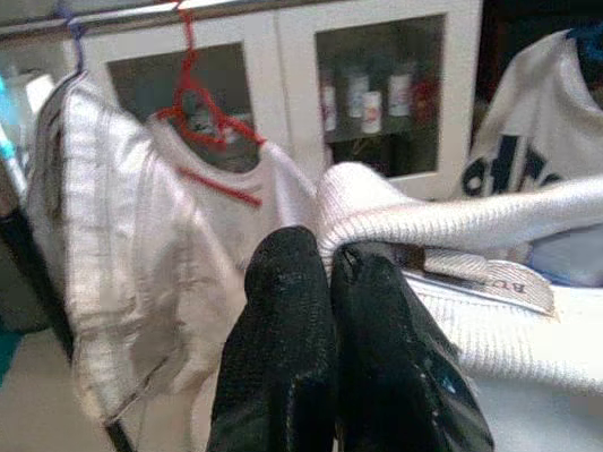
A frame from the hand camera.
- Order the spot at pixel (456,287) and the spot at pixel (114,346) by distance to the camera: which is closest?
- The spot at pixel (456,287), I think.
- Can you tell me which is farther away, the spot at pixel (15,173) or the spot at pixel (93,121)?
- The more distant is the spot at pixel (15,173).
- Of the two, the spot at pixel (558,130) and the spot at pixel (558,320), which is closest to the camera?
- That would be the spot at pixel (558,320).
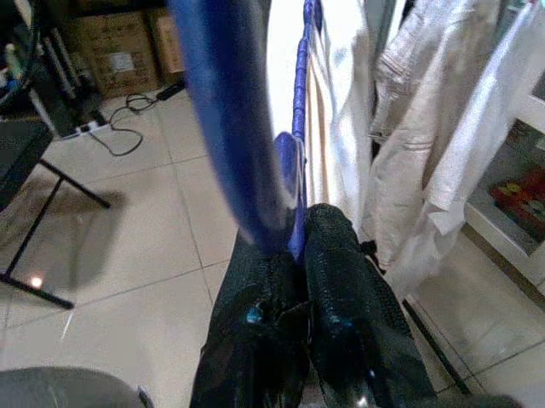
- Order the spot at pixel (458,387) and the spot at pixel (320,395) by distance to the camera: which is closest?
- The spot at pixel (320,395), I think.
- Can you tell me which is farther away, the spot at pixel (16,146) or the spot at pixel (467,121)?
- The more distant is the spot at pixel (16,146).
- Of the two, the spot at pixel (398,99) and the spot at pixel (513,48), which is closest to the camera?
- That would be the spot at pixel (513,48).
